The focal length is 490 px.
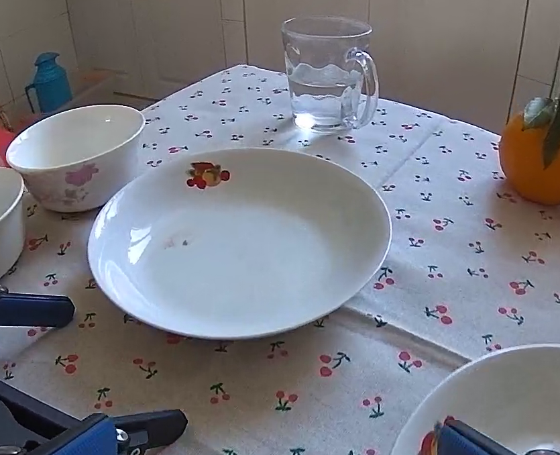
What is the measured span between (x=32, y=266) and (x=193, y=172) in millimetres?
135

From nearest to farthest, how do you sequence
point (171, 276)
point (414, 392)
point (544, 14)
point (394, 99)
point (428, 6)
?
point (414, 392), point (171, 276), point (544, 14), point (428, 6), point (394, 99)

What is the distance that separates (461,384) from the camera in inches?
7.77

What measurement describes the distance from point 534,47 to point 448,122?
0.670 m

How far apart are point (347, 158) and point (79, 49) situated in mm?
1762

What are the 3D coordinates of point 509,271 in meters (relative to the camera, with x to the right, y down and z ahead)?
(0.153, 0.025, 0.309)

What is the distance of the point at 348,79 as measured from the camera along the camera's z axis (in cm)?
42.6

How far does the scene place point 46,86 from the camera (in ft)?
5.058

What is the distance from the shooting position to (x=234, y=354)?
0.848ft

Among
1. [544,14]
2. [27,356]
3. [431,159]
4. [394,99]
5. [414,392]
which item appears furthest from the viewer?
[394,99]

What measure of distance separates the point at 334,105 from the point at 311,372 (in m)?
0.269

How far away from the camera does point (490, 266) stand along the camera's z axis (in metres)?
0.314

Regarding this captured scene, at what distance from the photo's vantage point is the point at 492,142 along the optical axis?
17.89 inches

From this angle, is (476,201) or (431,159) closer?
(476,201)

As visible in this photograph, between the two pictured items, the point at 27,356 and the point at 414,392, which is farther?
the point at 27,356

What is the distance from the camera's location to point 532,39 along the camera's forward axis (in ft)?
3.074

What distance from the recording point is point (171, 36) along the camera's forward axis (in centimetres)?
153.2

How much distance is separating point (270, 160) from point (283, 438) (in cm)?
21.1

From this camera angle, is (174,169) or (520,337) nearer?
(520,337)

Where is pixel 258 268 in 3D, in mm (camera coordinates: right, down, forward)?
(-13, 25, 313)

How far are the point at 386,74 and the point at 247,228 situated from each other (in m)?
0.985

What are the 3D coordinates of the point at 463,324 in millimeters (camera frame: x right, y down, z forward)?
(107, 54, 274)

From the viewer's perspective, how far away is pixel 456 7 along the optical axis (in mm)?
1006
